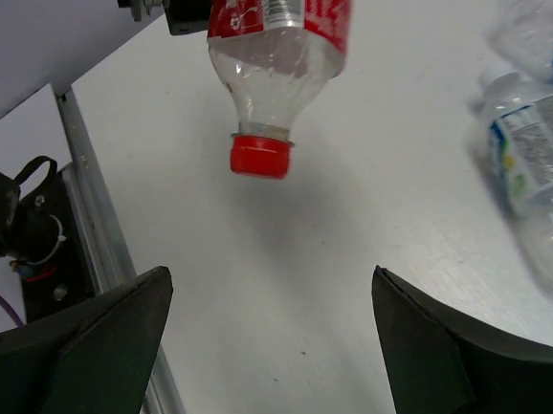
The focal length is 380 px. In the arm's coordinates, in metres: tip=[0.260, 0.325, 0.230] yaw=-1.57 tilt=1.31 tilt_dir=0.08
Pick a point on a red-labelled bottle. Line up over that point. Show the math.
Red-labelled bottle: at (277, 50)
Spot straight below the gripper: (349, 344)
Gap right in the picture: about 0.008 m, ignoring height (the point only appears left of the landing spot because of the viewpoint)
Gap up in the picture: about 0.097 m
Picture right, in the arm's axes = (cos(yaw), sin(yaw)) = (cos(-1.57), sin(-1.57)) = (0.001, -1.000)
Picture up, in the arm's axes = (-sin(yaw), cos(yaw)) = (1.000, 0.001)
Move = gap right * picture right + gap up * picture up = 0.008 * (0.001, -1.000) + 0.097 * (1.000, 0.001) = (0.097, -0.008) m
New position = tip + move = (0.260, 0.325) + (0.097, -0.008) = (0.357, 0.317) m
Distance to move = sqrt(0.097^2 + (-0.008)^2) = 0.097 m
Lined up already (within 0.02 m)? 0.097 >= 0.02, so no
